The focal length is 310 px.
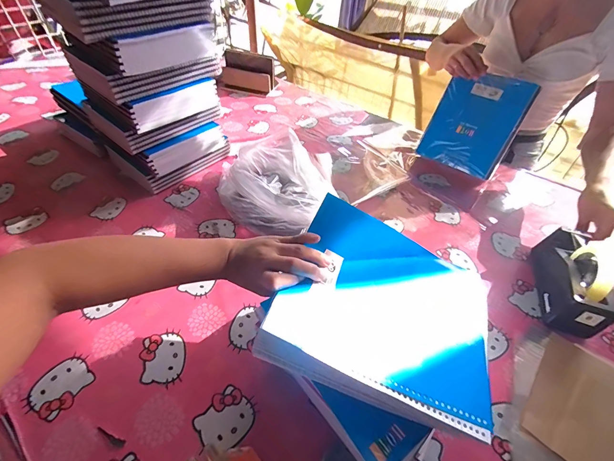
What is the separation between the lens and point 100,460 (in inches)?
16.17

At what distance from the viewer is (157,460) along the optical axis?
1.361ft

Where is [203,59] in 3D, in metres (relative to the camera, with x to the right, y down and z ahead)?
(-0.229, -0.378, 0.686)

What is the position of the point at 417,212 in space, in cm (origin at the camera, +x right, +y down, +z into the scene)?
(28.2, -4.6, 79.2)

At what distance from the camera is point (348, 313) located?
1.179 ft

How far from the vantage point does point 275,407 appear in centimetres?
46.3

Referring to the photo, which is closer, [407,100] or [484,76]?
[484,76]

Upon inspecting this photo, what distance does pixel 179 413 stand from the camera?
1.486ft

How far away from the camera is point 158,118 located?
2.228ft

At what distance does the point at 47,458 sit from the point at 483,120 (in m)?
1.102

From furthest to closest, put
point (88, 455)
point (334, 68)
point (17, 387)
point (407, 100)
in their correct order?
point (334, 68) > point (407, 100) > point (17, 387) > point (88, 455)

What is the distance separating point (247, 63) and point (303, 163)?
0.797 meters

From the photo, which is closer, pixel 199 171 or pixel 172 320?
pixel 172 320

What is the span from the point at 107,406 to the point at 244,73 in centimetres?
118.2

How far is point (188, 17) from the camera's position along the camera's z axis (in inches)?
24.68

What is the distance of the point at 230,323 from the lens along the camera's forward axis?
55.3 centimetres

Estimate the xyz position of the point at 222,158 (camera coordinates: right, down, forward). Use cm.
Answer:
(-24.4, -20.8, 89.4)

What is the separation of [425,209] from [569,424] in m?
0.487

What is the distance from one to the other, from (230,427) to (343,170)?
0.679 m

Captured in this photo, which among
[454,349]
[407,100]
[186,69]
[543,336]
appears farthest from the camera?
[407,100]

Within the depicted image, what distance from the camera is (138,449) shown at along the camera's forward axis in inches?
16.66

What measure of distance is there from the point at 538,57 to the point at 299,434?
1.036 metres

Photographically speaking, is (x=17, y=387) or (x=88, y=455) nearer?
(x=88, y=455)
